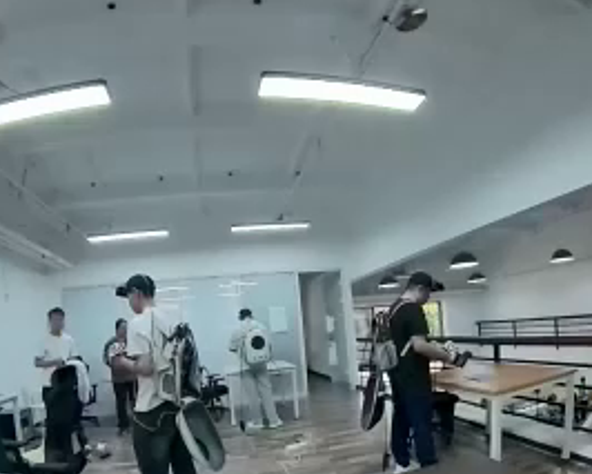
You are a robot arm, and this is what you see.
[request] Which is at a greater distance from the camera, the surface at 27,228 or the surface at 52,72?
[reply] surface at 27,228
[request] Which is at a greater distance from the camera, the surface at 435,352 or the surface at 65,241?
[reply] surface at 65,241
[request] Which is at a greater distance from the camera, the surface at 495,397 or the surface at 41,79?
[reply] surface at 41,79
[request] What's the distance from my viewpoint to the surface at 99,139? Measure in m.
[reply] 3.53
[request] Q: distance between the surface at 27,228 and the surface at 41,79? Measure in m.
[reply] 2.77
